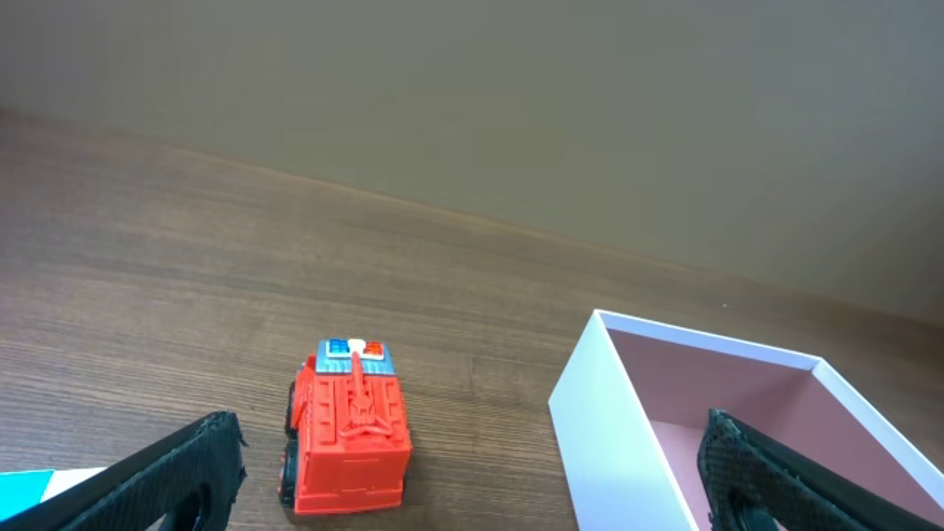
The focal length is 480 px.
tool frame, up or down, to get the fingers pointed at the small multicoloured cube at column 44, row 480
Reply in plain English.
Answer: For pointing at the small multicoloured cube at column 44, row 480, the required vertical shift in the gripper frame is down.
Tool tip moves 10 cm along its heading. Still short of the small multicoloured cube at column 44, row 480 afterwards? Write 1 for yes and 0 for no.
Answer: 0
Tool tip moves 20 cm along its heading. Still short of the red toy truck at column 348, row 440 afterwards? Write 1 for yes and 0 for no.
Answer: 0
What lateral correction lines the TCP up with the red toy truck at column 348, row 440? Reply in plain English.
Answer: Roughly 5.5 cm to the left for the red toy truck at column 348, row 440.
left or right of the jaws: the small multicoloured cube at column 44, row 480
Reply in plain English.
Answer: Going by the photo, left.
